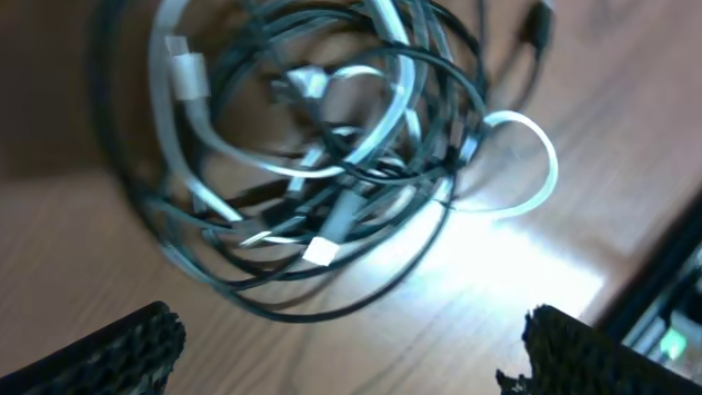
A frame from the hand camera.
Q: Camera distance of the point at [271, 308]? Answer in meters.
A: 0.203 m
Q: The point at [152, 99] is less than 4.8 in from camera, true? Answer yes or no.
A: no
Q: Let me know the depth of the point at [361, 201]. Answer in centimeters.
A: 17.8 cm
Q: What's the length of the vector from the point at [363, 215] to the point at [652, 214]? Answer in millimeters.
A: 224 mm
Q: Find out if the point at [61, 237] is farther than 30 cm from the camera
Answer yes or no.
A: no
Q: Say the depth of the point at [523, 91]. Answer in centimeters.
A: 20.4 cm
